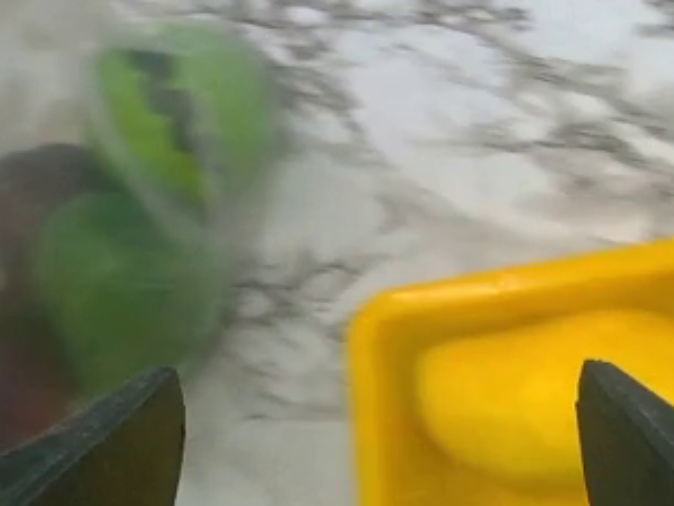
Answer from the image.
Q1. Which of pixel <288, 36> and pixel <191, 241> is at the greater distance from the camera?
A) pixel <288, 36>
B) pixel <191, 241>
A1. A

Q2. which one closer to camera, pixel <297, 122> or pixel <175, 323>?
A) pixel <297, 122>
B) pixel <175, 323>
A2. B

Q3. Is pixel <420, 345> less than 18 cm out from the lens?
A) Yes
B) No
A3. B

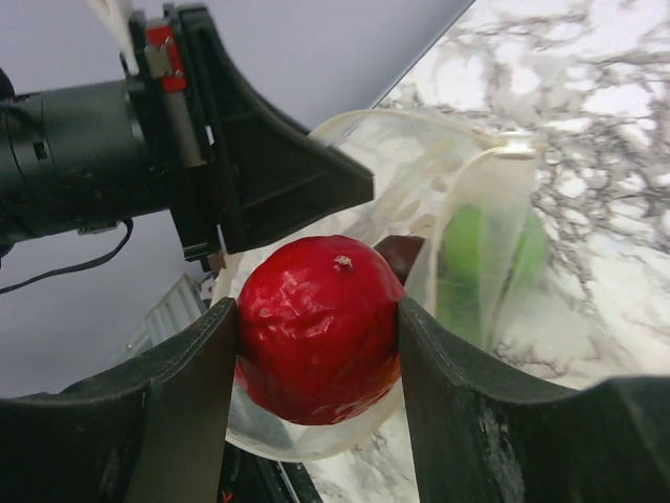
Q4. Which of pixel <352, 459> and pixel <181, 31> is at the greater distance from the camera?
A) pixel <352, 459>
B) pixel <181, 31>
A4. A

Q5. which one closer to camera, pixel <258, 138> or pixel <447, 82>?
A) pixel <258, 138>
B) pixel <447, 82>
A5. A

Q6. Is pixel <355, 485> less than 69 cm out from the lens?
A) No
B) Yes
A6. B

